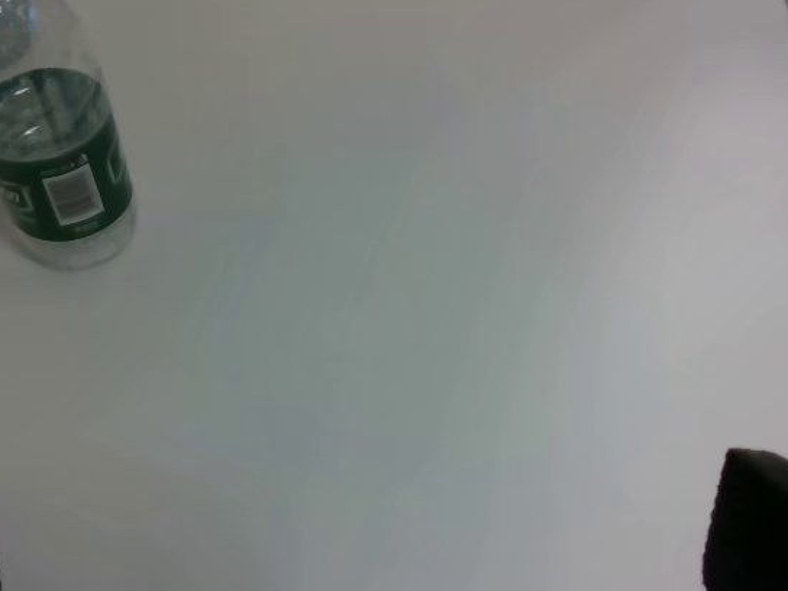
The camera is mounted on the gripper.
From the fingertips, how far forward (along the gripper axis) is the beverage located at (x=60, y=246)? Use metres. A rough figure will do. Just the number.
0.27
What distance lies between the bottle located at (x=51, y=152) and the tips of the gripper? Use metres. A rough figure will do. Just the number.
0.27
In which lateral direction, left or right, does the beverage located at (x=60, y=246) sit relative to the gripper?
left
